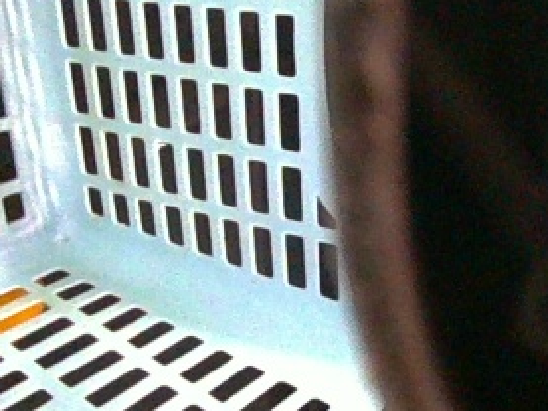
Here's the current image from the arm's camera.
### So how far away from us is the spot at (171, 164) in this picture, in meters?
0.315

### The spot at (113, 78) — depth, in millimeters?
316

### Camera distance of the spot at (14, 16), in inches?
12.8

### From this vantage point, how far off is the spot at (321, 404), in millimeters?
267

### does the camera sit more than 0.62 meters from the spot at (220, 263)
No.

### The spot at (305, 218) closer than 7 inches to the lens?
No.

